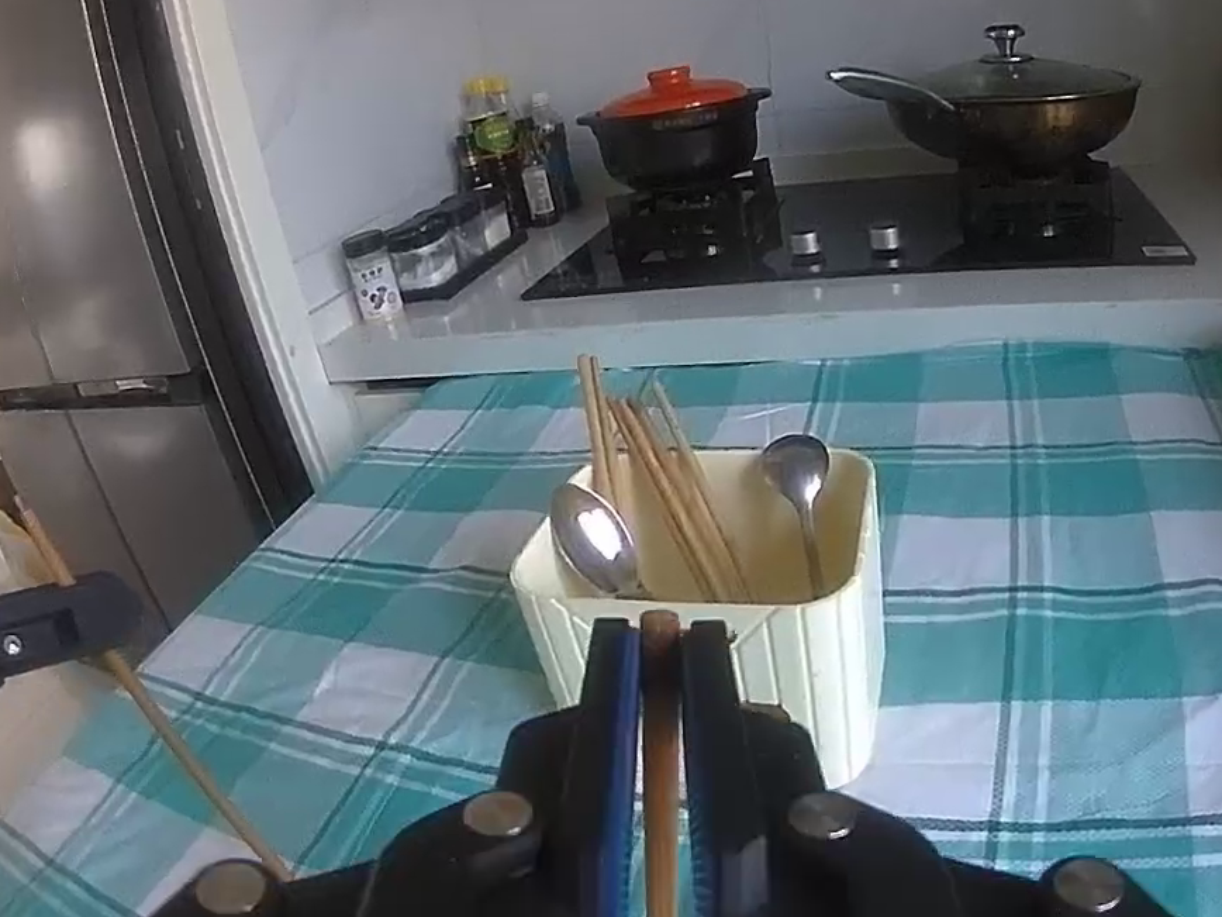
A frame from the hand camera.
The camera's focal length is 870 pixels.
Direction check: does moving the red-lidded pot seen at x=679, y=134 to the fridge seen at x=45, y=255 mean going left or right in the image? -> Left
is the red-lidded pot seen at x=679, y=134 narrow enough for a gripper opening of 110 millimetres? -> No
